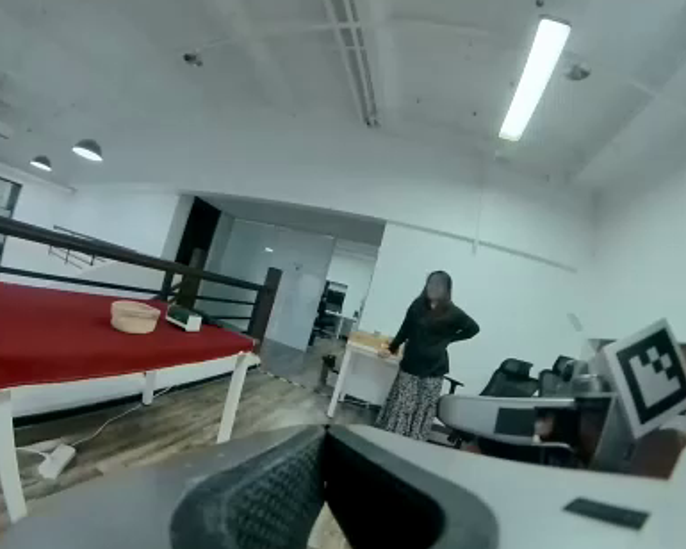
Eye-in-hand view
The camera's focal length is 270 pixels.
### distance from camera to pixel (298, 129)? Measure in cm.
~365.8 centimeters.

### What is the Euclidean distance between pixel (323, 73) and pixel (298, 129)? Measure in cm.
~93.0 centimeters.

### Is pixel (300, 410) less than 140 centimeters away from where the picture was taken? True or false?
False.

